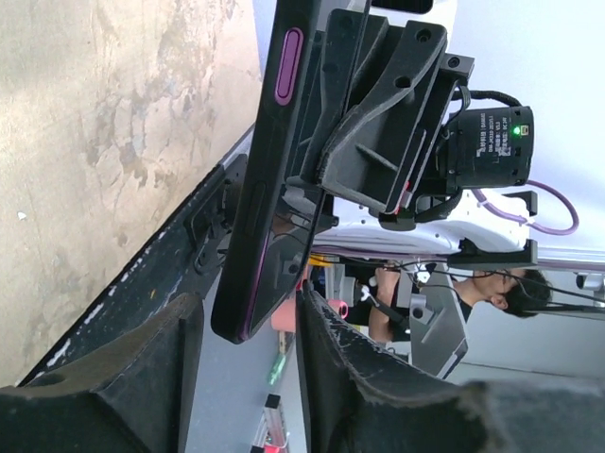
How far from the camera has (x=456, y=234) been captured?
0.526 metres

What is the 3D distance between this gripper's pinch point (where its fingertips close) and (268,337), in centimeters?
69.9

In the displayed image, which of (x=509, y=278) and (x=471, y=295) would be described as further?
(x=471, y=295)

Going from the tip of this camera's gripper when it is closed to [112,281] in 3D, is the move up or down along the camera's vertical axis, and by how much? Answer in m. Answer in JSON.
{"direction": "down", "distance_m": 0.023}

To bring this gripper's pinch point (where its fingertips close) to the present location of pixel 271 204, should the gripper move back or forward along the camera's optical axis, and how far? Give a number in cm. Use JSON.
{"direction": "back", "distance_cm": 2.6}

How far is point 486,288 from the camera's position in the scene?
1692mm

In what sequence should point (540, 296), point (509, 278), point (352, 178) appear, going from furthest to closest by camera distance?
1. point (509, 278)
2. point (540, 296)
3. point (352, 178)

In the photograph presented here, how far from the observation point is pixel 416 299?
96.6 cm

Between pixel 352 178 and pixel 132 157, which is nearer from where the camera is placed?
pixel 352 178

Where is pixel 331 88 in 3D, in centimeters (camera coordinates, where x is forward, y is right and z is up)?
(16.3, 1.1, 5.5)

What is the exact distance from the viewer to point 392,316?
1.567 m

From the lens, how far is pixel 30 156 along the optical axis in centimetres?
25.4

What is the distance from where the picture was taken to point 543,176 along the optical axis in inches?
28.53

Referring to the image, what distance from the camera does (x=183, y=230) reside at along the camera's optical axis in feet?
1.502

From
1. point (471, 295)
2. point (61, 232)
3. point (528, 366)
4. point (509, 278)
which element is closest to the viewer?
point (61, 232)

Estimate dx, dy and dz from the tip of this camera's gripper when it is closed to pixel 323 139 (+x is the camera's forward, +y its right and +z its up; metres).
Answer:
(0.018, 0.027, 0.061)

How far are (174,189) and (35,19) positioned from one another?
212mm

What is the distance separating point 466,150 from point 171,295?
1.042 feet

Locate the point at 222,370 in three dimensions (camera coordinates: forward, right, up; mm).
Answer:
(583, -117, -211)

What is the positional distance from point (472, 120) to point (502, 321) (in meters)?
2.999

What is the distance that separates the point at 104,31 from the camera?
0.314m

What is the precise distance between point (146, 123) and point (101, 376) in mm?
354

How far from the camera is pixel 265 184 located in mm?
119

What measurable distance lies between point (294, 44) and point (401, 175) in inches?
5.19

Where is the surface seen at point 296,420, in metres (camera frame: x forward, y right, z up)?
(0.866, -0.014, -0.417)

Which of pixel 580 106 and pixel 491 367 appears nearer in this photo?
pixel 580 106

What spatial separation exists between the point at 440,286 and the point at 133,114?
0.818 meters
